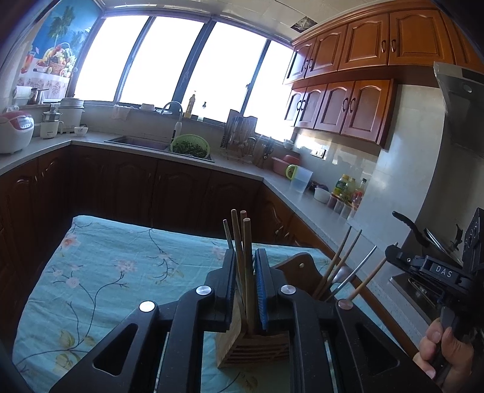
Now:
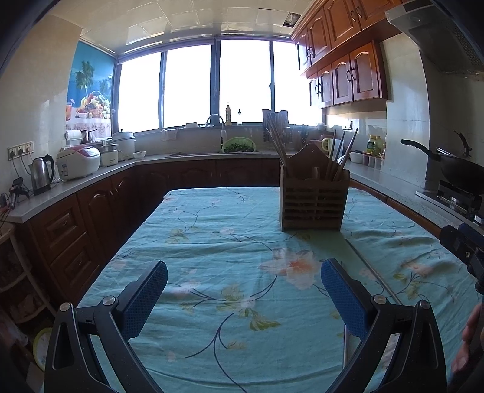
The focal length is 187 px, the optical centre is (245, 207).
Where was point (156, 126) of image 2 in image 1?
[110, 98]
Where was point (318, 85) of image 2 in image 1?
[302, 101]
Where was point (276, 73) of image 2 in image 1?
[260, 75]
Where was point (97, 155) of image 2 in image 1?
[30, 127]
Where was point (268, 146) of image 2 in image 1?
[224, 153]
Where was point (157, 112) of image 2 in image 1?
[117, 82]
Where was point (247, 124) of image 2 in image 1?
[208, 121]
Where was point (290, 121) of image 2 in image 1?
[257, 131]
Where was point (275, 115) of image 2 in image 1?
[243, 120]
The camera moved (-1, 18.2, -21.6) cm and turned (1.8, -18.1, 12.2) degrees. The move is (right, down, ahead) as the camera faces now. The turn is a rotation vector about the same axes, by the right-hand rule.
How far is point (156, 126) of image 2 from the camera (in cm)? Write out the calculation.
Same point in image 1: (110, 98)
Lens distortion: too large to triangulate
Depth by eye ≈ 188.3 cm
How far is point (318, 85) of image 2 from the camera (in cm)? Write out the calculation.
Same point in image 1: (302, 101)
Lens distortion: too large to triangulate
Depth by eye ≈ 145.4 cm
